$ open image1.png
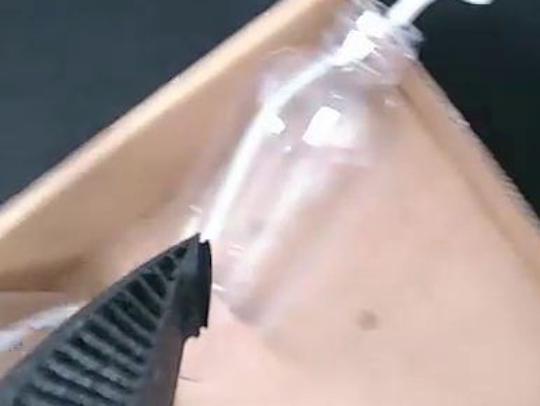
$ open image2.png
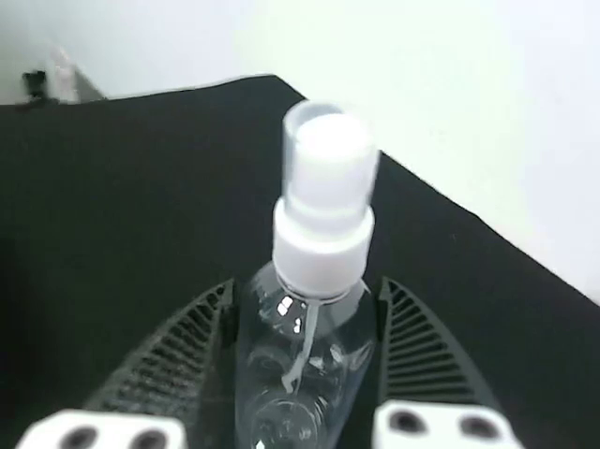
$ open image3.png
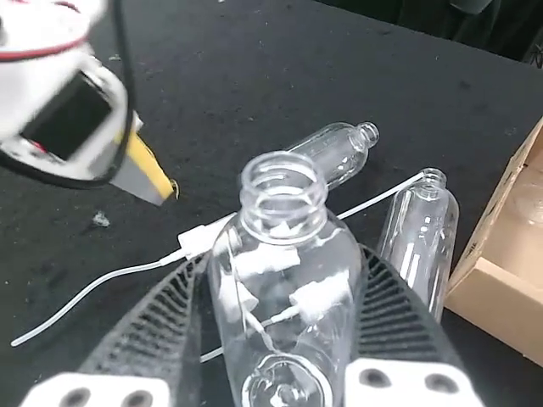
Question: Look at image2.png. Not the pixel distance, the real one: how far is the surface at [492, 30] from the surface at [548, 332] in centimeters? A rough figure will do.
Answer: ~21 centimetres

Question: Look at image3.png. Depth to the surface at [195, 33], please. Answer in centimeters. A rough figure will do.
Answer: ~41 centimetres

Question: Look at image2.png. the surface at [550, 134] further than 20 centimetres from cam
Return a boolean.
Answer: True

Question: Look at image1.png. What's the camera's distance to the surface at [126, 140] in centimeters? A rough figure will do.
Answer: ~18 centimetres

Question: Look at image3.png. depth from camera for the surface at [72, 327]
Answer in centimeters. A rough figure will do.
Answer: ~23 centimetres

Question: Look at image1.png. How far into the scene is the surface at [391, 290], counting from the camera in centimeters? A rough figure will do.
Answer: ~20 centimetres

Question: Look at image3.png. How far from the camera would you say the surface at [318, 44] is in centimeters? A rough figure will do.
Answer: ~40 centimetres

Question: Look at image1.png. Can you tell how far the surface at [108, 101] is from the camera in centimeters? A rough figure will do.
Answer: ~25 centimetres

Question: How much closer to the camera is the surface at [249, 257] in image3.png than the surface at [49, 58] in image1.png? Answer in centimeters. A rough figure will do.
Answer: 16 centimetres

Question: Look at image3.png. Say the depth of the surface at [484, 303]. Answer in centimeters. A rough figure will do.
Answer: ~21 centimetres

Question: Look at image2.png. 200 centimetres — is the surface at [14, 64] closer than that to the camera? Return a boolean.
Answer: True

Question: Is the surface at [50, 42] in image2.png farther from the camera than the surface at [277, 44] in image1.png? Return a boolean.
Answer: True

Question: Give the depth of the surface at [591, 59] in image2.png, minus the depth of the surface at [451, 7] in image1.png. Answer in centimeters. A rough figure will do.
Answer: 8 centimetres

